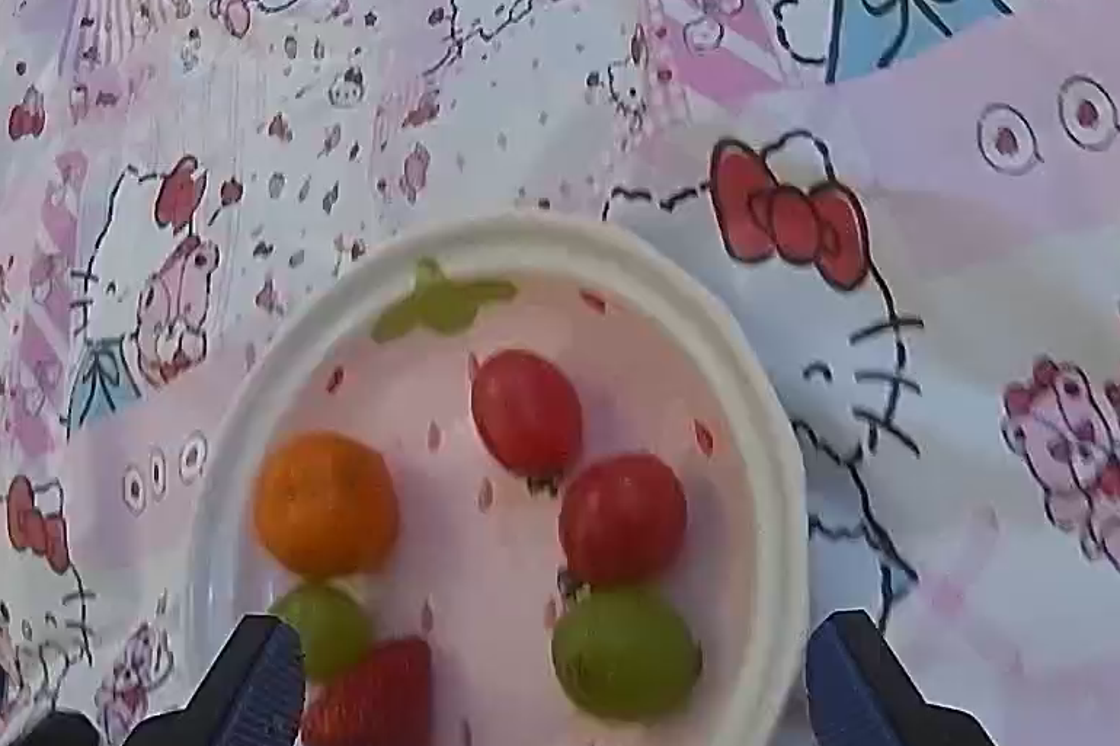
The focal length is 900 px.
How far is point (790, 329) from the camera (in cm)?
20.8
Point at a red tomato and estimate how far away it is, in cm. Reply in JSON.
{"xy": [627, 509], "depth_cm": 20.5}
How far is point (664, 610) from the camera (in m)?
0.199
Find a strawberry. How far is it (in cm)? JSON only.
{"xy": [368, 719], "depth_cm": 22.1}
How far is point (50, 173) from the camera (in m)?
0.406
